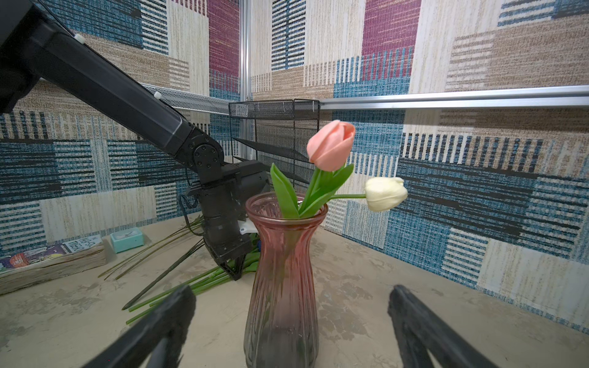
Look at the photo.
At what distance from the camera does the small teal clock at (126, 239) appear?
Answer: 51.7 cm
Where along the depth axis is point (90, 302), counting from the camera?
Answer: 36.6 cm
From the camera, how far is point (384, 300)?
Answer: 41.1 cm
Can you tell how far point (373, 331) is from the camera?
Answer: 34.4 cm
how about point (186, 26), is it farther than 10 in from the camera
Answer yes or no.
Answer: yes
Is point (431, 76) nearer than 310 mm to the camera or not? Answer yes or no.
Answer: no
